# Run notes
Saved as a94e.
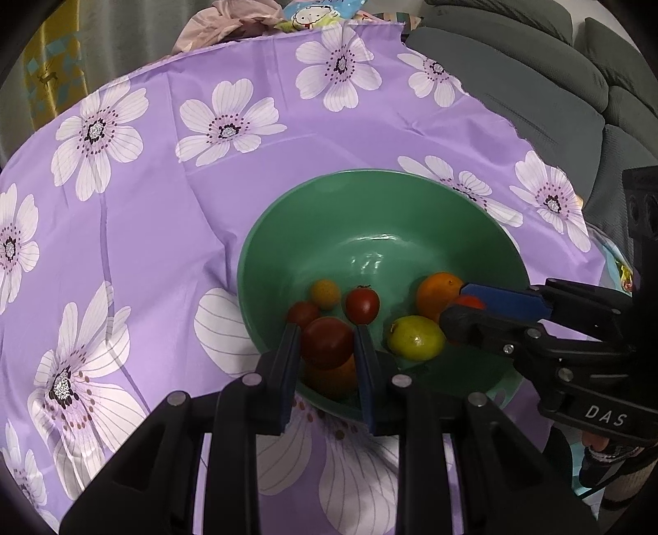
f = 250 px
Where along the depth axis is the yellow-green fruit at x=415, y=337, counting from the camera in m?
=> 0.168 m.
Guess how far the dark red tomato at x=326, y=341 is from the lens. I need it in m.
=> 0.116 m.
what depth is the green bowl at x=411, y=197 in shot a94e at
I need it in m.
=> 0.224 m.
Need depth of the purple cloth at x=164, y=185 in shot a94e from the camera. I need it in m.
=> 0.330 m.
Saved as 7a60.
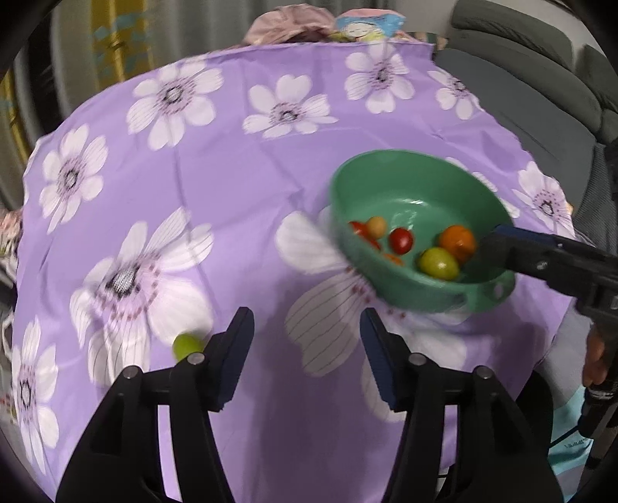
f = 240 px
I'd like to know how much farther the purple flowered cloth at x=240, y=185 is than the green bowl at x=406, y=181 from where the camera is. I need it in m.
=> 0.048 m.
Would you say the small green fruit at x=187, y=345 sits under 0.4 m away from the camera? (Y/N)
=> Y.
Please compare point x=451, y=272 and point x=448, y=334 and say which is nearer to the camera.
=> Point x=448, y=334.
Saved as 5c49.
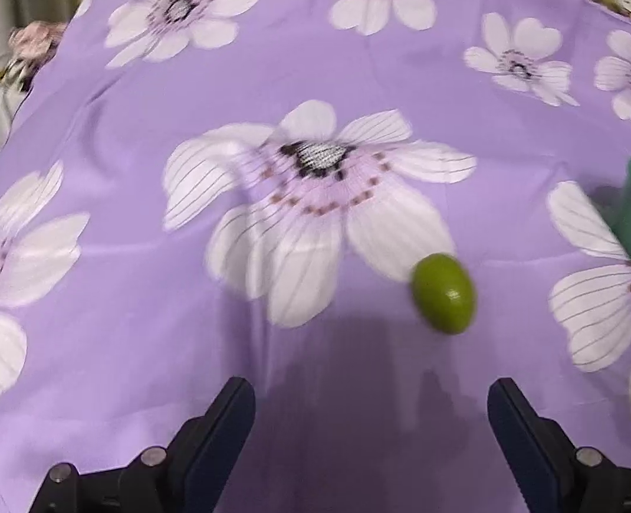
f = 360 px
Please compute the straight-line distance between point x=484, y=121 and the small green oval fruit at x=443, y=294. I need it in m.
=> 0.267 m.
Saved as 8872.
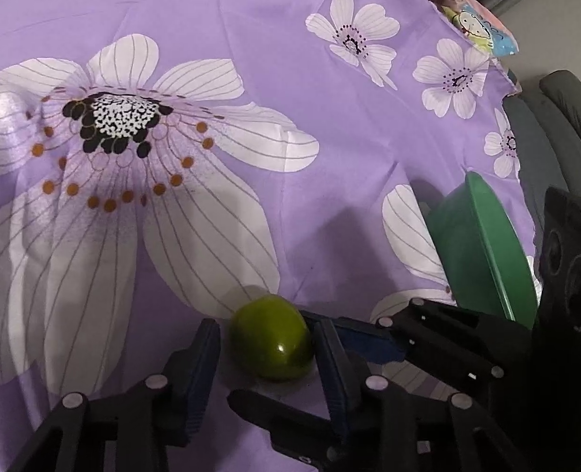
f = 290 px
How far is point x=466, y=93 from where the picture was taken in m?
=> 0.590 m.
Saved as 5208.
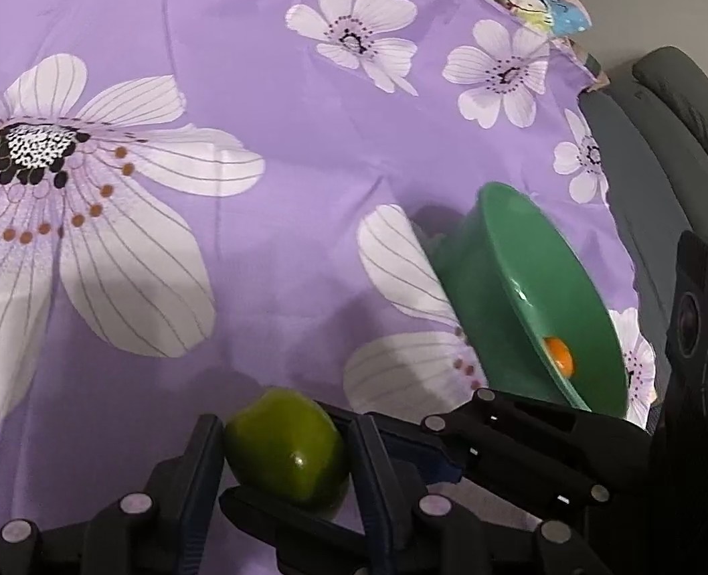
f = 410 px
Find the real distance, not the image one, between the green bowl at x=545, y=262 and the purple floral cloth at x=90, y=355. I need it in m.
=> 0.371 m.
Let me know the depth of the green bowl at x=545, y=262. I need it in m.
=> 0.365 m.
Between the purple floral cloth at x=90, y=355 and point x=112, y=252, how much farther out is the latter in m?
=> 0.026 m.
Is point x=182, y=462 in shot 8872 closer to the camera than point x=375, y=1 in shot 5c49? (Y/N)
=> Y.
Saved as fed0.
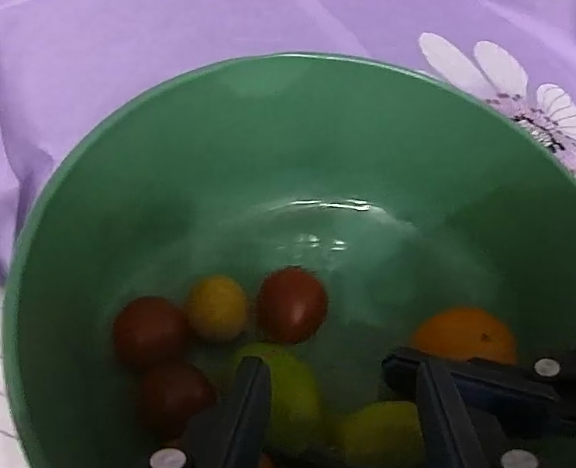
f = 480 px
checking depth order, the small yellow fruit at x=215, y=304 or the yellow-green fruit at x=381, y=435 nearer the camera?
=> The yellow-green fruit.
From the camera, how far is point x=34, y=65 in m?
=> 0.257 m.
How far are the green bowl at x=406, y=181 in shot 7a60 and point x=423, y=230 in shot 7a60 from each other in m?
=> 0.070 m.
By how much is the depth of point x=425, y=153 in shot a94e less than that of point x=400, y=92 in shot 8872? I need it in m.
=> 0.077 m.
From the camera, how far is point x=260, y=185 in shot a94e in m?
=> 0.319 m.
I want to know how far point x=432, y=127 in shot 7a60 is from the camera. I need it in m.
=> 0.562 m.
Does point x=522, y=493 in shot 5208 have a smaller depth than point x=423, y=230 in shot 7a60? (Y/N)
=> Y.
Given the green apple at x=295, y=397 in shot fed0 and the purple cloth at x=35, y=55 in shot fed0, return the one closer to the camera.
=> The green apple.
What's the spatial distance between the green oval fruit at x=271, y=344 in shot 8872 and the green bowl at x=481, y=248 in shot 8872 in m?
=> 0.173 m.
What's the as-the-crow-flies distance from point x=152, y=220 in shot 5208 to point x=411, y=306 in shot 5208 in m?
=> 0.150 m.
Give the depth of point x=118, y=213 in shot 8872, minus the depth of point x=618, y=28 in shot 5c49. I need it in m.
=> -0.309 m.
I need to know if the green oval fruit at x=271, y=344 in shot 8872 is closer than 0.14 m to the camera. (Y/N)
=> Y.
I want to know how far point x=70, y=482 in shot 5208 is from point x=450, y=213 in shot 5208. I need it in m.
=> 0.374 m.
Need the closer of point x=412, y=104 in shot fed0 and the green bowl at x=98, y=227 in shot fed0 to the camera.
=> The green bowl at x=98, y=227 in shot fed0.
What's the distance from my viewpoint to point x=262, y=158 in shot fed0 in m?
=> 0.200 m.
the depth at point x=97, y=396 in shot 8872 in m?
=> 0.081 m.
